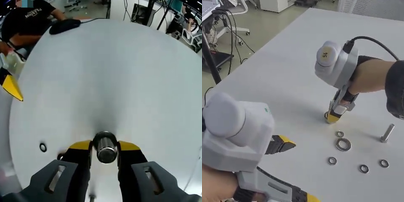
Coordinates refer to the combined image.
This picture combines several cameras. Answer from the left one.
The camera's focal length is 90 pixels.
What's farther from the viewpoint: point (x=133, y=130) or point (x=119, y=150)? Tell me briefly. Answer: In this photo, of point (x=133, y=130) and point (x=119, y=150), the more distant one is point (x=133, y=130).
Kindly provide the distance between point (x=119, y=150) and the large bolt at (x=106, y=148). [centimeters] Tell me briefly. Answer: The large bolt at (x=106, y=148) lies at a distance from point (x=119, y=150) of about 1.9 centimetres.
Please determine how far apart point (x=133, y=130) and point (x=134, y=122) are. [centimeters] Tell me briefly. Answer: The estimated distance from point (x=134, y=122) to point (x=133, y=130) is 1.3 centimetres.
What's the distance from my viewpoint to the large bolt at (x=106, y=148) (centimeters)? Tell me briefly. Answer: Looking through the camera, the large bolt at (x=106, y=148) is about 7.1 centimetres away.
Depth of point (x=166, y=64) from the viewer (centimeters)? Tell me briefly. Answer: The depth of point (x=166, y=64) is 17.2 centimetres.
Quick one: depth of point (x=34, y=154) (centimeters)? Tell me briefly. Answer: Looking through the camera, point (x=34, y=154) is about 12.2 centimetres away.
